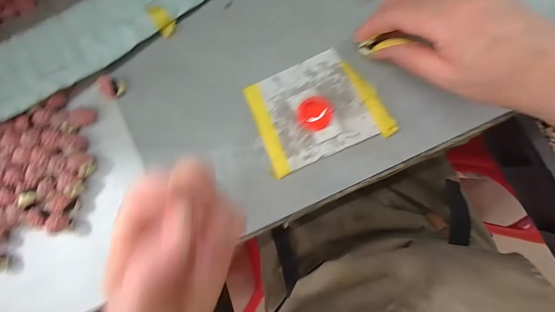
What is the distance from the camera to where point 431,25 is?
0.178 meters

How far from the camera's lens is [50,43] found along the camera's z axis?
26.0 cm

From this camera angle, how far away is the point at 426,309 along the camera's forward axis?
0.644 feet

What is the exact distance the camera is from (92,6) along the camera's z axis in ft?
0.854

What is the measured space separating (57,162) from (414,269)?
345 millimetres

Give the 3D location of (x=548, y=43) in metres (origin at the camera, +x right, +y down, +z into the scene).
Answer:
(0.161, -0.067, 0.158)

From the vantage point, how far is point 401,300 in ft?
0.693

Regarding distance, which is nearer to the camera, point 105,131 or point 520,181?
point 105,131

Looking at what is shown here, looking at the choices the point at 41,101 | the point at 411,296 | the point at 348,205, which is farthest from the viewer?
the point at 348,205

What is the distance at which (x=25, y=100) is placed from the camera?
0.837 feet

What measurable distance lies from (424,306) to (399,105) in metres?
0.160

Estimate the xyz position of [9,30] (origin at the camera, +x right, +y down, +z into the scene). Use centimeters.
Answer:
(-26.8, -12.6, 26.6)

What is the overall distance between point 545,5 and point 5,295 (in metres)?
0.590

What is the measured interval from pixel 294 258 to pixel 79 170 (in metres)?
0.267

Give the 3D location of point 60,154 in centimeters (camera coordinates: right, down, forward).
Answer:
(-21.4, -0.2, 26.2)

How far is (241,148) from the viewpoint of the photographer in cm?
27.2

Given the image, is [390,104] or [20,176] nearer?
[390,104]

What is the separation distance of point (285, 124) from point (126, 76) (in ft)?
0.552

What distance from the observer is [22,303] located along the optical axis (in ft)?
0.919

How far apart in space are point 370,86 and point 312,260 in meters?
0.230

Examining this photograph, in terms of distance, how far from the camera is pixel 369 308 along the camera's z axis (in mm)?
215

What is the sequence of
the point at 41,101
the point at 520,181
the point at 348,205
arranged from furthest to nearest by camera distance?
1. the point at 520,181
2. the point at 348,205
3. the point at 41,101

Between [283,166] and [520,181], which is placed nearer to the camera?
[283,166]
